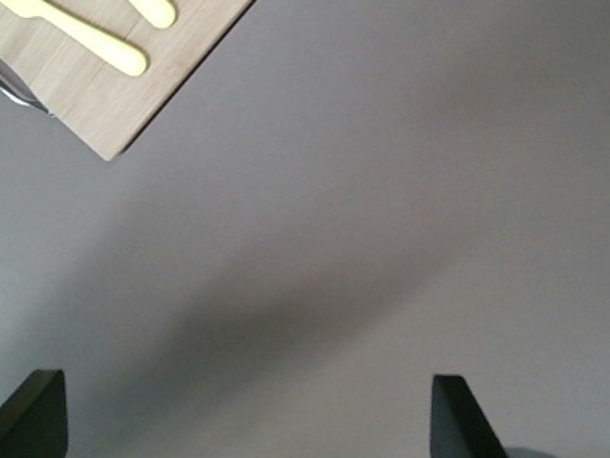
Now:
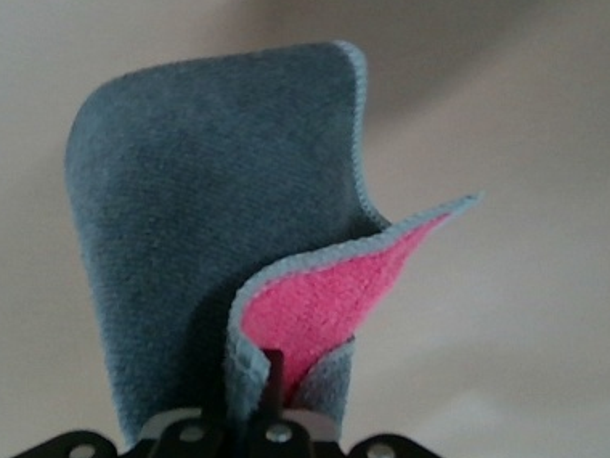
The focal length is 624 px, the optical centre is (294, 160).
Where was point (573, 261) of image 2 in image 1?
out of view
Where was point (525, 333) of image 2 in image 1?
out of view
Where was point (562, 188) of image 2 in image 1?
out of view
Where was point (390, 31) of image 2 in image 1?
[474, 212]
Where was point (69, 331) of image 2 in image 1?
[268, 408]
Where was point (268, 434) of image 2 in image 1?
on the gripper
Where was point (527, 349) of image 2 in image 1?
out of view
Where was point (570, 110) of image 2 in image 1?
out of view
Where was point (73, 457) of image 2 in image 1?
on the gripper
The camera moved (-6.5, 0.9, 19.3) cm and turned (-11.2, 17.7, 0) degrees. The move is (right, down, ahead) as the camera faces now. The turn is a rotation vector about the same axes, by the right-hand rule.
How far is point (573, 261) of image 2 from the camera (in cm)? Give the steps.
Same point in image 1: out of view, so can't triangulate
Estimated depth: about 42.5 cm
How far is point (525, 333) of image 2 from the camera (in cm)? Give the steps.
Same point in image 1: out of view, so can't triangulate
Estimated depth: about 45.7 cm
